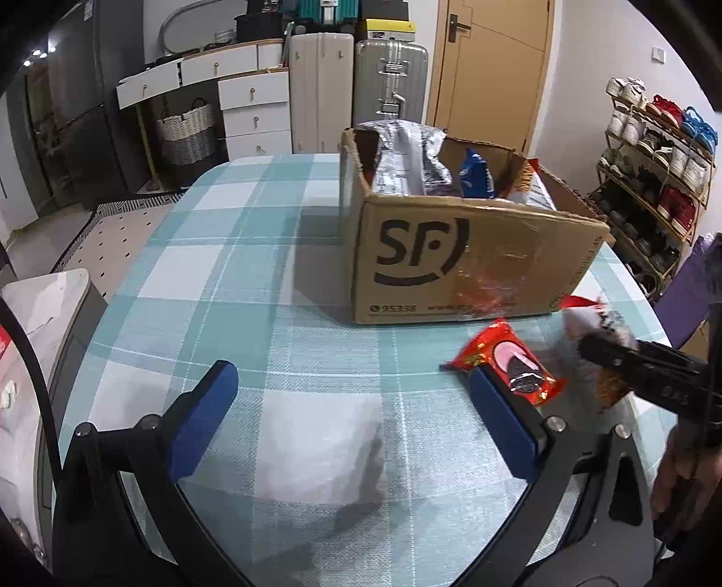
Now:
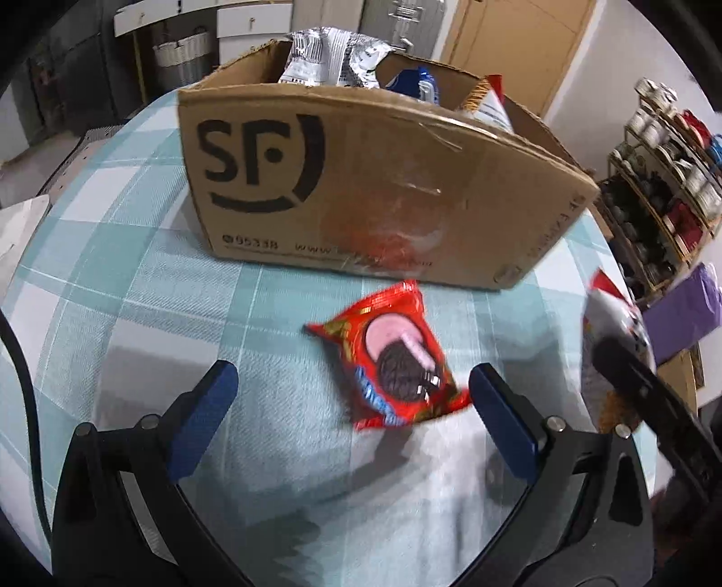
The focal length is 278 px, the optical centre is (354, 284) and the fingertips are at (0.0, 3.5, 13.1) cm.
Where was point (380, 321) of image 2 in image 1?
[499, 347]
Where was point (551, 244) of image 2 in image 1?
[583, 272]
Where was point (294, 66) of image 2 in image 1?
[385, 158]
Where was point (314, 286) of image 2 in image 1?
[436, 335]
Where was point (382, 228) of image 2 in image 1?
[487, 285]
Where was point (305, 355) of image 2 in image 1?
[448, 385]
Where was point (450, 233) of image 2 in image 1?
[526, 281]
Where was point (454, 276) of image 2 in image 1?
[526, 309]
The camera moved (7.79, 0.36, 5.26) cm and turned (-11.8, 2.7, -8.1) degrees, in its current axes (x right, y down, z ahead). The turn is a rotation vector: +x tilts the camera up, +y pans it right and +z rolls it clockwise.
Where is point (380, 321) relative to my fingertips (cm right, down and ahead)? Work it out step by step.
In image 1: (499, 347)
Lens distortion: too large to triangulate
Depth ≈ 13.8 cm
Right of the camera = (x - centre x) · depth / focal length = (380 - 354) · 13.8 / 278 = 1.3 cm
Down from the camera = (y - centre y) · depth / focal length = (321 - 284) · 13.8 / 278 = 1.8 cm
Offset = (right, down, depth) - fingertips = (1.3, 1.8, 13.8) - (0.0, 3.5, 13.1) = (1.3, -1.7, 0.7) cm
If I closed now, would that point be between the fingertips? maybe
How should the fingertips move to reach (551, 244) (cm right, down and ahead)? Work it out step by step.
In image 1: (583, 272)
Lens distortion: too large to triangulate
Depth ≈ 13.9 cm
Right of the camera ≈ 12.2 cm
Down from the camera ≈ -2.5 cm
Offset = (right, down, depth) - fingertips = (12.2, -2.5, 13.9) - (0.0, 3.5, 13.1) = (12.2, -6.0, 0.8) cm
If I closed now, would that point be between the fingertips? no
